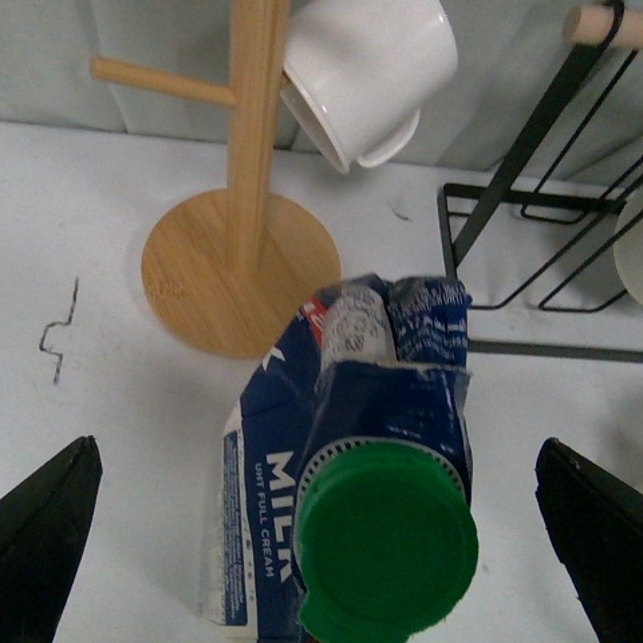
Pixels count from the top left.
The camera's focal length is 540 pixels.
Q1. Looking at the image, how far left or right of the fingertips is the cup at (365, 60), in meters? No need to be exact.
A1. right: 0.03

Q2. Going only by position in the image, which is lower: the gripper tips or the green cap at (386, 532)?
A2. the green cap at (386, 532)

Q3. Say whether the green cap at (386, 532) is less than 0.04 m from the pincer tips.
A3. yes

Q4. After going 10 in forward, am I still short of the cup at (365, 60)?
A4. no

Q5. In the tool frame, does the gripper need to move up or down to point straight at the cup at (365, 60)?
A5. up

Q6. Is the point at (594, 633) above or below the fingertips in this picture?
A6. below

